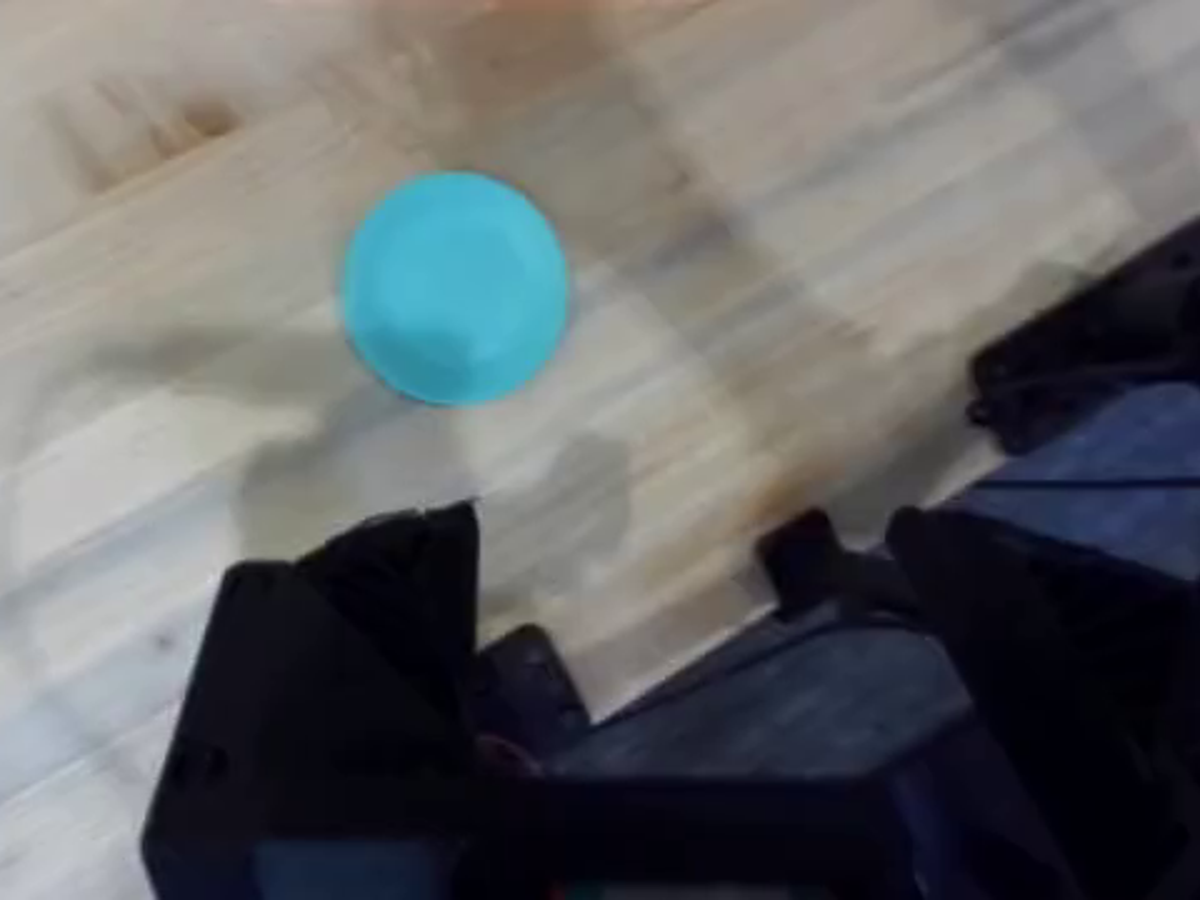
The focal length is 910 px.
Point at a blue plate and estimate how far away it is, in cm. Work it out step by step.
Pixel: (453, 288)
Endpoints: (456, 173), (456, 403)
Size in pixels = 403 - 173 = 230 px
Real size ≈ 11.4 cm
Distance = focal length · real size / size in pixels = 910 · 11.4 / 230 = 45.1 cm
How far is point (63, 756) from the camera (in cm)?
43.4
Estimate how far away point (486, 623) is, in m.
0.479
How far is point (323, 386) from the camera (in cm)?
45.1
